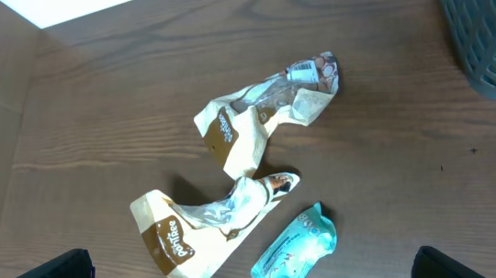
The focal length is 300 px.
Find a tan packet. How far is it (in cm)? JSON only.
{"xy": [238, 120], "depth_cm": 38.9}
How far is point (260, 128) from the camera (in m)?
0.401
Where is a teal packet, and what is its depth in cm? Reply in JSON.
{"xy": [306, 242], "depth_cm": 33.1}
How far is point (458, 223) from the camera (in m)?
0.326
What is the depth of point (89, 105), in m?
0.584
